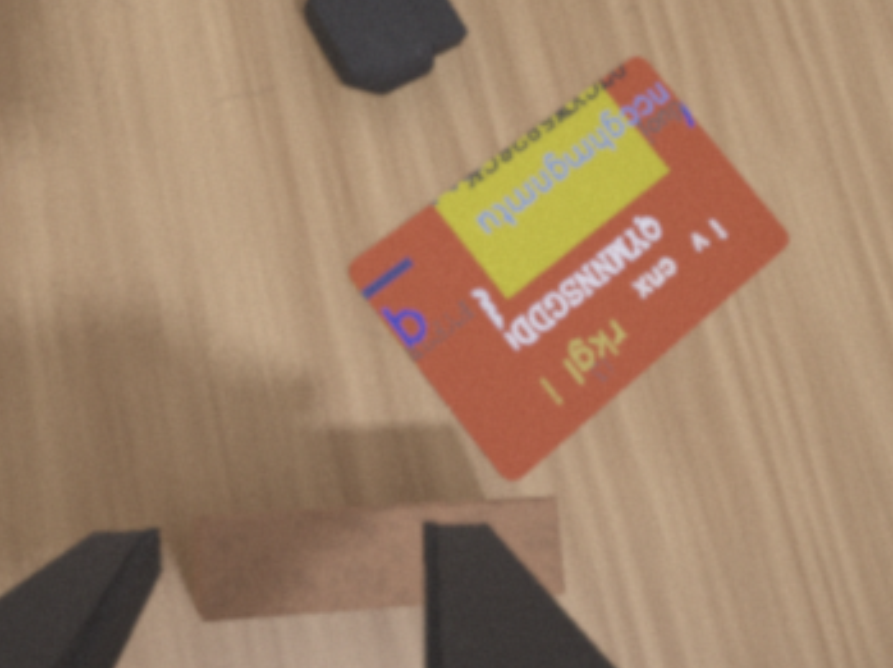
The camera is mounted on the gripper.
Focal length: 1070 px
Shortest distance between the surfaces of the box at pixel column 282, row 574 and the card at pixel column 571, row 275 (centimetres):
0.6
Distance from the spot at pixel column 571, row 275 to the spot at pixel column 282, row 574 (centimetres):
9.3
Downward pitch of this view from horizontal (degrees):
72
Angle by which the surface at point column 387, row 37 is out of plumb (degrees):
89
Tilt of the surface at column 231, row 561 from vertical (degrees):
90
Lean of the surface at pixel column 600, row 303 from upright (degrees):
90
